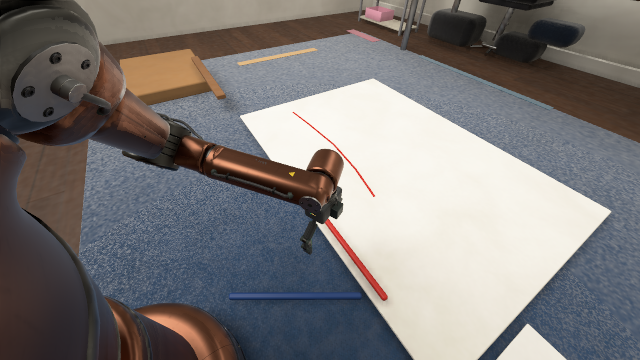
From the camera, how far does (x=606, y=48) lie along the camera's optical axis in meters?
2.198

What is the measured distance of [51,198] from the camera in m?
1.153

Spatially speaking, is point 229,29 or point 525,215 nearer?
point 525,215

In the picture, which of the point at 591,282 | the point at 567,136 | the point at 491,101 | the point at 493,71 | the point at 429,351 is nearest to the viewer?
the point at 429,351

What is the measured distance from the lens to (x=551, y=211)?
109.4 cm

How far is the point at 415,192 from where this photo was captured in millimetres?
1165

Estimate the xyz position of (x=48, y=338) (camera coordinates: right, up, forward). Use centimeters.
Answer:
(-15.6, -9.1, 13.4)

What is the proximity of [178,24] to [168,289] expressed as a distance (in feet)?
11.017

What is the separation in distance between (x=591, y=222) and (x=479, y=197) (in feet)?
1.517

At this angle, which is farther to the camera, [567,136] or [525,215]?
[567,136]

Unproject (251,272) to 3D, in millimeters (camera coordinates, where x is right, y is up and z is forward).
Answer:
(-265, -357, 906)

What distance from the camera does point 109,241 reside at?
989 mm

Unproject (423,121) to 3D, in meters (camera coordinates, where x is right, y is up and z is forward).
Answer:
(0.711, 0.402, 1.611)

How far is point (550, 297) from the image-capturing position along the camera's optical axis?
0.857 m

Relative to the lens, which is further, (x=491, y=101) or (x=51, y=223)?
(x=491, y=101)

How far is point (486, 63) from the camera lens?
8.055ft

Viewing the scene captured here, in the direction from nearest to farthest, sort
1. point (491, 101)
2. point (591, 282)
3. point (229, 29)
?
1. point (591, 282)
2. point (491, 101)
3. point (229, 29)

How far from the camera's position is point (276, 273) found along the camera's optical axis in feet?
2.968

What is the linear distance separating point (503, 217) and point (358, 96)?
125.6cm

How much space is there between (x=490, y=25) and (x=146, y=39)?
13.817ft

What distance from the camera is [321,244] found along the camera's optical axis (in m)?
0.992

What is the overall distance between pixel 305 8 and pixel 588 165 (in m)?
3.835

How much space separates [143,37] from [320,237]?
3431 millimetres
